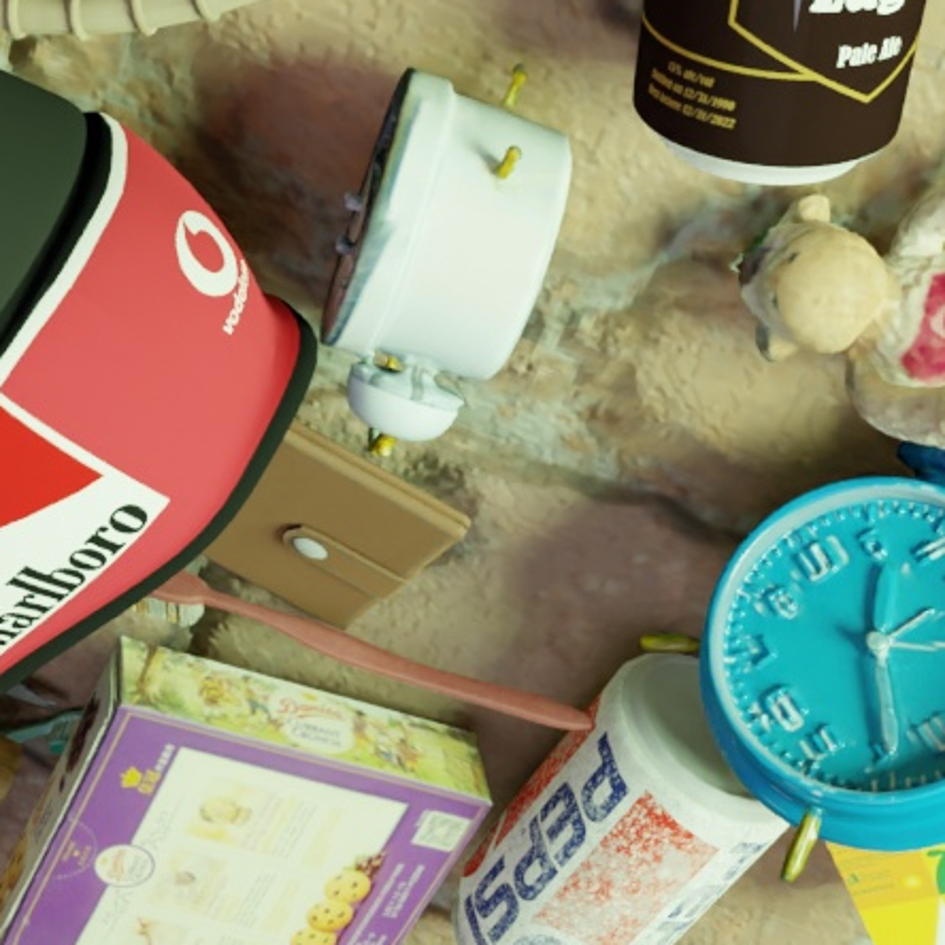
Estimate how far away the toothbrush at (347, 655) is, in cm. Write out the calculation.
Opposite edges: (163, 583), (588, 728)
Physical size across the view ≈ 15.8 cm
Size in pixels = √((588 − 163)² + (728 − 583)²) = 449 px
Focal length ≈ 1950 px
Distance from the camera = focal length × physical size ÷ size in pixels = 1950 × 15.8 ÷ 449 = 68.6 cm
